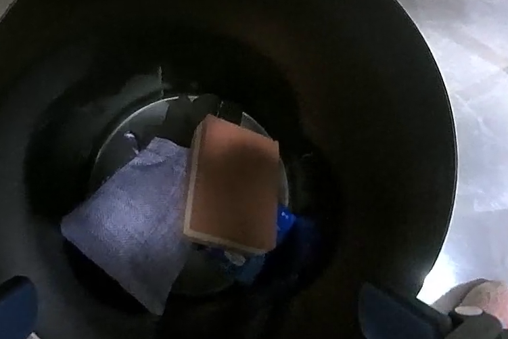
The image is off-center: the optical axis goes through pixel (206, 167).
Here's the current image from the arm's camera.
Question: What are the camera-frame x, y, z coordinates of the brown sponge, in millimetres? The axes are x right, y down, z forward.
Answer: (28, 26, 405)

